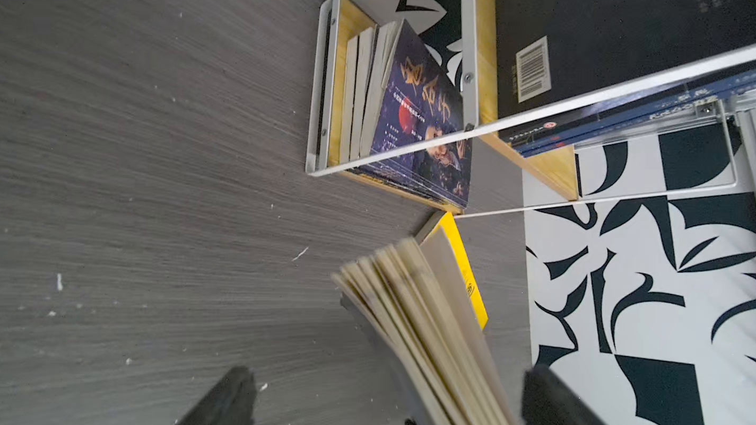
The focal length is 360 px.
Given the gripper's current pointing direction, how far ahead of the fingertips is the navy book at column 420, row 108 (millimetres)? Around 356 millimetres forward.
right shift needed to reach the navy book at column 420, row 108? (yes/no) yes
